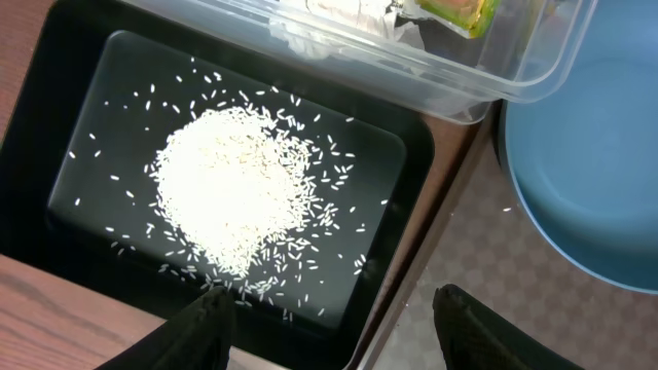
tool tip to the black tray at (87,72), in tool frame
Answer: left by 7.4 inches, up by 1.5 inches, forward by 7.7 inches
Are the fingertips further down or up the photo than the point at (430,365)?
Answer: up
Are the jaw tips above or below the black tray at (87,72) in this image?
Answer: below
